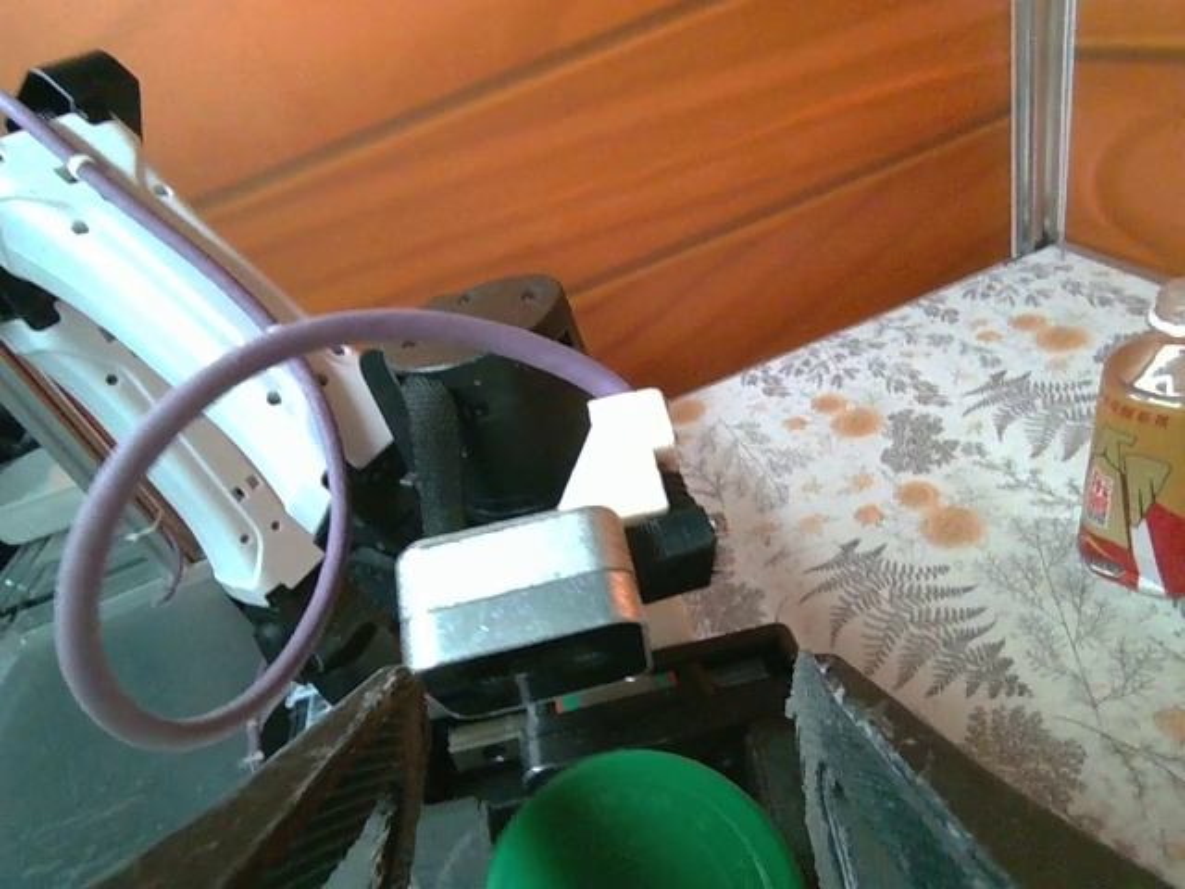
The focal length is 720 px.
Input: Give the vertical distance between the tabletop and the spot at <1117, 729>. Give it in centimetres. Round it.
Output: 0
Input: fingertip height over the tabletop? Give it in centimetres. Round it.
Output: 31
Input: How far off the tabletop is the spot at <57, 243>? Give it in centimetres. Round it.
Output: 37
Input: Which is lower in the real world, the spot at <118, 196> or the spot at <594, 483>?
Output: spot at <594, 483>
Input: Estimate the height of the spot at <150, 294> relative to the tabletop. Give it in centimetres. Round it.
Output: 34
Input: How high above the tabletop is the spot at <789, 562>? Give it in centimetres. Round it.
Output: 0
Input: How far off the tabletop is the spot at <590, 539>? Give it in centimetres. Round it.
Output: 31
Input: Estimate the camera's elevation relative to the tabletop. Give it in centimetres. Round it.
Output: 39
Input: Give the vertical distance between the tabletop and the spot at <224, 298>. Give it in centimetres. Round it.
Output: 33
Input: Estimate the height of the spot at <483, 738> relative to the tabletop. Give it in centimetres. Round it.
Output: 26
